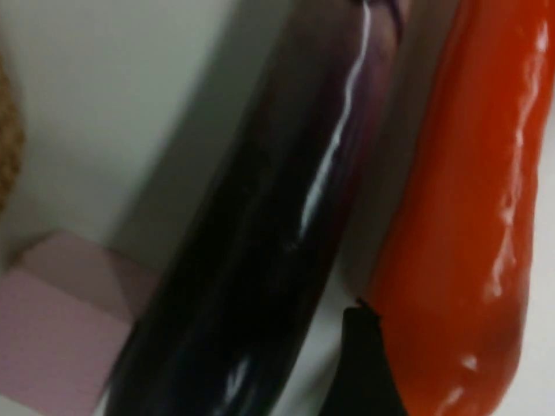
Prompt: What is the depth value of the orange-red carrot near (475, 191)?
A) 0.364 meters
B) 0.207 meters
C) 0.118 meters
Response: C)

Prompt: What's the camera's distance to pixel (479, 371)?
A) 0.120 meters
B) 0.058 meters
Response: A)

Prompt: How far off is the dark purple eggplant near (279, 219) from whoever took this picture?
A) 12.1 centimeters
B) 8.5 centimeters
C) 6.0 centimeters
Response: A)

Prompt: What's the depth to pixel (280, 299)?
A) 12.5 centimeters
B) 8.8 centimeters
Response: A)

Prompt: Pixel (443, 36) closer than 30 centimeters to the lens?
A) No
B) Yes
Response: B)

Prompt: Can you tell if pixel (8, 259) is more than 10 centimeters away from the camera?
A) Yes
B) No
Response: A)

